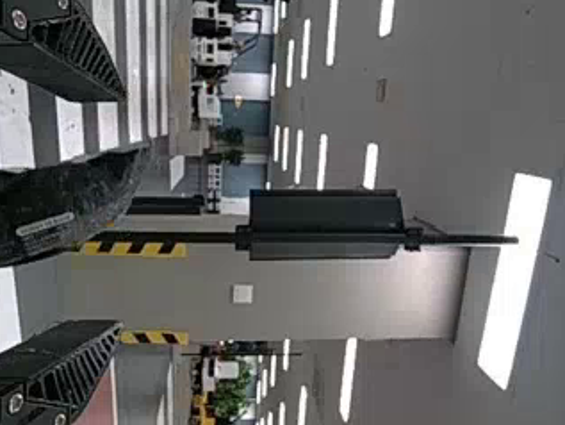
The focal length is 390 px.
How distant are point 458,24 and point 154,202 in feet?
8.228

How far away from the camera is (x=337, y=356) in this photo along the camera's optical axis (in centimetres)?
532.1

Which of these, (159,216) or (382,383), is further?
(382,383)

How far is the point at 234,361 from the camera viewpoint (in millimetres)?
8756

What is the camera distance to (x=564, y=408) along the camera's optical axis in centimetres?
189.1

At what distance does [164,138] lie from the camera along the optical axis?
582.1cm

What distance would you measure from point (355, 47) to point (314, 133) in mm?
2357

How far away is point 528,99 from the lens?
2157mm

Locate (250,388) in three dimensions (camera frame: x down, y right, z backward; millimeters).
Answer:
(4105, -760, -8964)

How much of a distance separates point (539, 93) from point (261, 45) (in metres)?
10.608

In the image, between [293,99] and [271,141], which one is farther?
[271,141]

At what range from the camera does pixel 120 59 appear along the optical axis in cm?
346.2

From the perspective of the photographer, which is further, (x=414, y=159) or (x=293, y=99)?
(x=293, y=99)

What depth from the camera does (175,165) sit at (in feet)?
22.507

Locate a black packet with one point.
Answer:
(54,213)

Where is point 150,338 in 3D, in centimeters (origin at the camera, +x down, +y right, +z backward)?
(82.3, -86.4, -247.8)

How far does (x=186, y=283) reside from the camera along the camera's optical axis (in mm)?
2438

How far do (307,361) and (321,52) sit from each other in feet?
17.880
